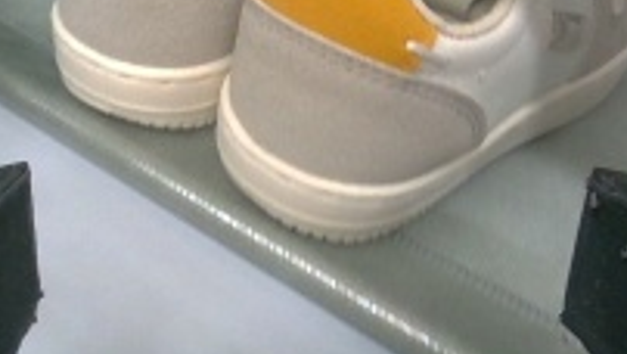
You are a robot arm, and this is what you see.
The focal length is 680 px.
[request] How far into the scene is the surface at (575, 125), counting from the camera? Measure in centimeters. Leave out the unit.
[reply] 21.0
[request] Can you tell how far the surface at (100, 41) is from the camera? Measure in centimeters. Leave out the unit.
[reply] 16.4
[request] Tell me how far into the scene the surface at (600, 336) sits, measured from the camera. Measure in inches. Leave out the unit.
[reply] 3.7
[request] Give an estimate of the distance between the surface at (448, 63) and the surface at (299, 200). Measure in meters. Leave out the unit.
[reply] 0.044
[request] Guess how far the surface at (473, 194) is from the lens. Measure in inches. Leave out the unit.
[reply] 7.4
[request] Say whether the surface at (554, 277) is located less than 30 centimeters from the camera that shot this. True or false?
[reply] True
